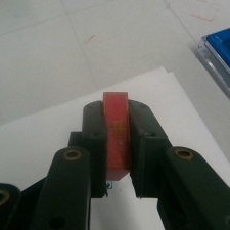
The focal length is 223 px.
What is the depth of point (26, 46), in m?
0.20
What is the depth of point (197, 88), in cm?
16.5
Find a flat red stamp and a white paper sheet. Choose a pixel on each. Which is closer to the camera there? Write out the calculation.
Flat red stamp: pixel (116, 133), depth ~ 9.3 cm
White paper sheet: pixel (32, 148), depth ~ 15.5 cm
Comparison: 9.3 < 15.5
Answer: flat red stamp
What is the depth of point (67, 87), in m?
0.18
